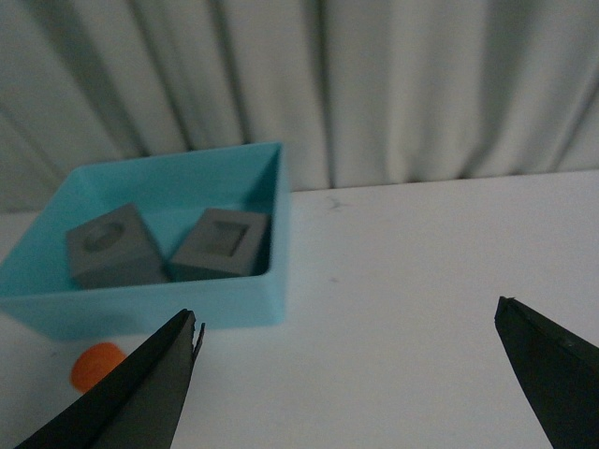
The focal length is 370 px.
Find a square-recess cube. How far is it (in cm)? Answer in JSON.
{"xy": [226, 242], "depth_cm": 41.6}
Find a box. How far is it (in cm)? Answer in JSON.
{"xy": [260, 177], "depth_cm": 54.8}
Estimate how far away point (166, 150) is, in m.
0.540
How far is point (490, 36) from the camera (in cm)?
41.9
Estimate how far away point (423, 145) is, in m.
0.531
